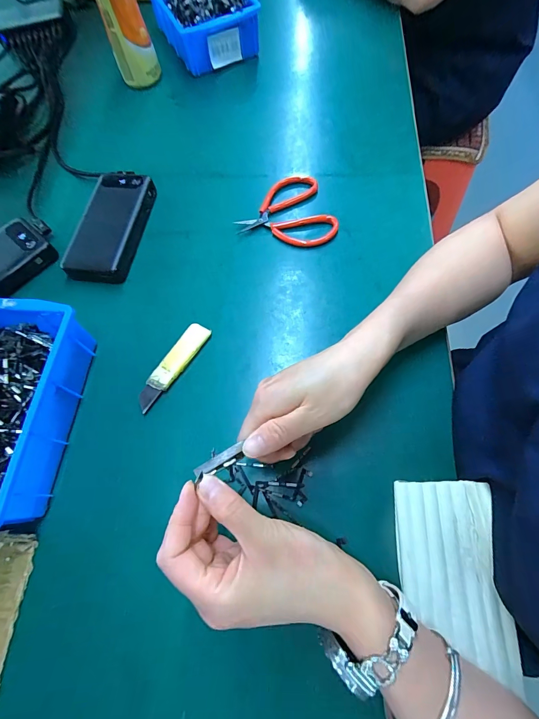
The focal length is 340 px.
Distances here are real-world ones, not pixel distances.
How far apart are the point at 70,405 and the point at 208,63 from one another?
59.7cm

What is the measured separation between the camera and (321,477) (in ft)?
1.031

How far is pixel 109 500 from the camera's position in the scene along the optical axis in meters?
0.318

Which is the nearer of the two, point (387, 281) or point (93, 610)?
point (93, 610)

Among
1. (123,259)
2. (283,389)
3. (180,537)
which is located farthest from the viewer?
(123,259)

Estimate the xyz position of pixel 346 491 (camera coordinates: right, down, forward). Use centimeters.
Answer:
(6.9, 11.9, 30.8)

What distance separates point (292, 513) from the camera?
30.2cm

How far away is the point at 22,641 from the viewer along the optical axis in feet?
0.913

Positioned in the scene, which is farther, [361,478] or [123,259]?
[123,259]

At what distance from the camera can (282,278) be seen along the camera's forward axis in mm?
404

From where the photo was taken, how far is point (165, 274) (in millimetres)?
426

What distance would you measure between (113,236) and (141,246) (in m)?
0.033

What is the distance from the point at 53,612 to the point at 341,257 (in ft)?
1.452

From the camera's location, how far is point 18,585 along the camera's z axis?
0.292 m

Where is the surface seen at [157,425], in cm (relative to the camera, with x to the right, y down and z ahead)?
(-11.1, 6.5, 34.2)

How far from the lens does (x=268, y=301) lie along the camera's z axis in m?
0.393

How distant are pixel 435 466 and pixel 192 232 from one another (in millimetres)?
387

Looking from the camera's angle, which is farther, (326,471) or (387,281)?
(387,281)

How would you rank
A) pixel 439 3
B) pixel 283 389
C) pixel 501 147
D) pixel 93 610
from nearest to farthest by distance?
pixel 283 389 → pixel 93 610 → pixel 439 3 → pixel 501 147

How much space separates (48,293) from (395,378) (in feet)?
1.355

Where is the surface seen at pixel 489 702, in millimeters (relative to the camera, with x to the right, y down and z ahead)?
(144, 225, 225)

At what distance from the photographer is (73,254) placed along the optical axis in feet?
1.313

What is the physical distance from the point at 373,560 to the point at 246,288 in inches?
11.85
